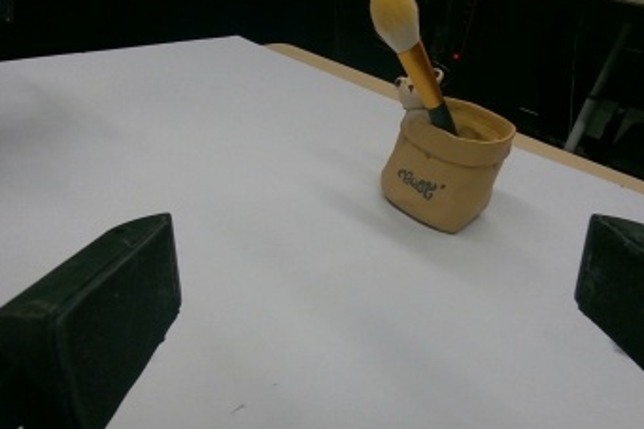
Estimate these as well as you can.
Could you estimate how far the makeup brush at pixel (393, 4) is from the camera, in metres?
Around 0.206 metres.

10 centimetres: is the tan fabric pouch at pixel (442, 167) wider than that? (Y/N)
N.

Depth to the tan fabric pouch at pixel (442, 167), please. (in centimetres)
Around 27.7 centimetres.

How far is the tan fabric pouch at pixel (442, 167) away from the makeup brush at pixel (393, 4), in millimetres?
Around 112 millimetres.

